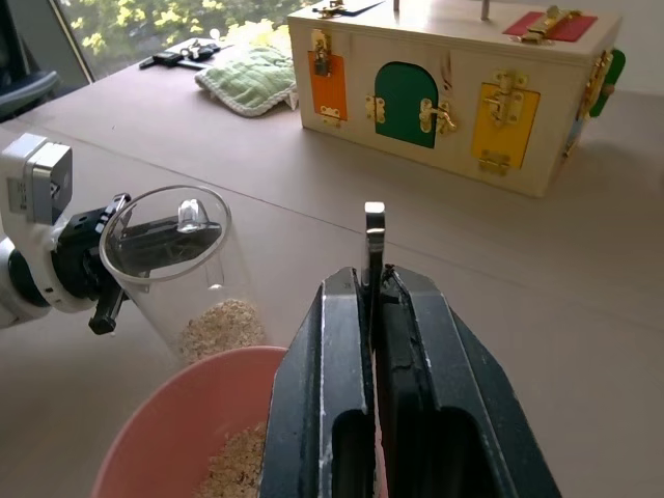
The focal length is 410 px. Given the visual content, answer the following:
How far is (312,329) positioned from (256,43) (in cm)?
65.4

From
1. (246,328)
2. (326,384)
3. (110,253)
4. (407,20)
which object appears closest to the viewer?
(326,384)

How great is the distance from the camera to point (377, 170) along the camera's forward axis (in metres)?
0.43

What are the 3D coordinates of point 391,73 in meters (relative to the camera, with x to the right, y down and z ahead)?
(0.061, -0.167, 0.376)

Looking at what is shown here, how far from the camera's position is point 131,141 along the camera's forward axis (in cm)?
53.9

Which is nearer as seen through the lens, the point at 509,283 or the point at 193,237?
the point at 193,237

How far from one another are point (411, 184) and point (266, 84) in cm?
25.3

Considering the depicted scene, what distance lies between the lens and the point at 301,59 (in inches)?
16.92

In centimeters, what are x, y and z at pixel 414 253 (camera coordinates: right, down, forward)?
(7.4, -0.1, 34.3)

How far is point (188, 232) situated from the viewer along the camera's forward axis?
0.806 ft

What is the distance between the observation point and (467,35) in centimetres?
32.3

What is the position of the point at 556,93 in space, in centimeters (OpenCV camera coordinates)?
(17.3, -12.1, 30.4)

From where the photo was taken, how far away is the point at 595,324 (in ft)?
0.92

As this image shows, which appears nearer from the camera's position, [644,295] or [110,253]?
[110,253]

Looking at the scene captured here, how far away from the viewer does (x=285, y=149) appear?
1.581ft

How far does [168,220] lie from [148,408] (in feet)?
0.34

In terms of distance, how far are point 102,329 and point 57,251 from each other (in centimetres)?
5.4

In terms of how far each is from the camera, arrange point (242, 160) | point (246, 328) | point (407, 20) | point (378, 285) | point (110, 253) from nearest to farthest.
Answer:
point (378, 285), point (110, 253), point (246, 328), point (407, 20), point (242, 160)

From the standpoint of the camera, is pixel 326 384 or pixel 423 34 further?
pixel 423 34

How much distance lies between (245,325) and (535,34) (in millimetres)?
304

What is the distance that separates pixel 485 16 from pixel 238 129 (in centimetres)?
31.5

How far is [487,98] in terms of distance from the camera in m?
0.34

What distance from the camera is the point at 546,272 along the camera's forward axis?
31.5cm
